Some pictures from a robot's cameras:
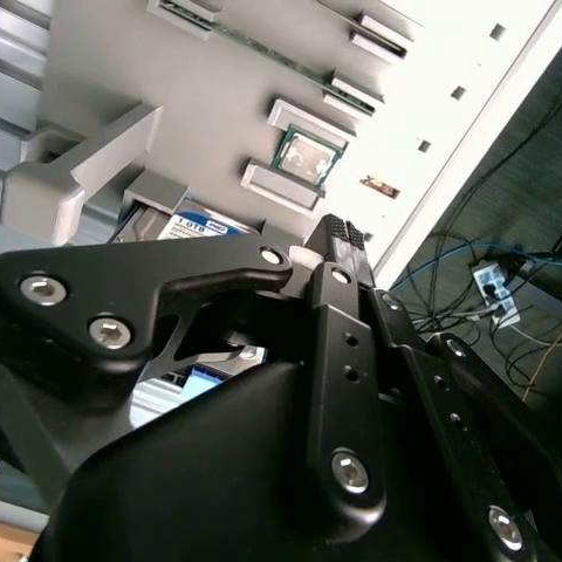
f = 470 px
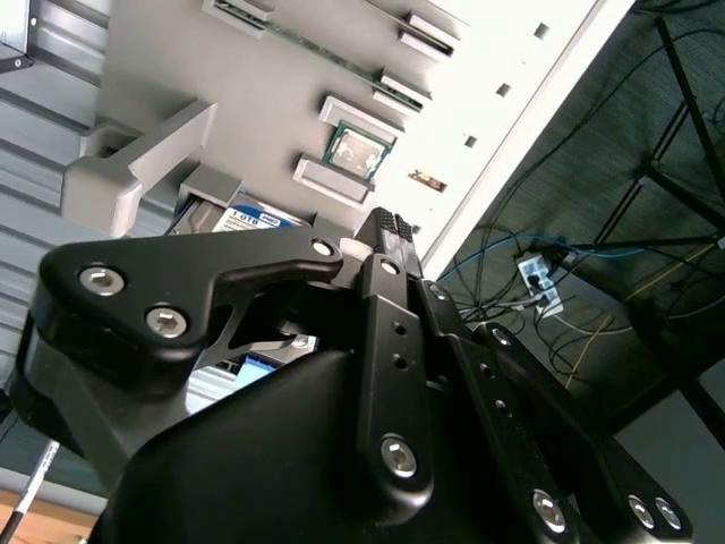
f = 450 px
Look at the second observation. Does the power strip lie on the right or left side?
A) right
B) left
A)
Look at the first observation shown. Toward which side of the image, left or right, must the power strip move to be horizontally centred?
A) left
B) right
A)
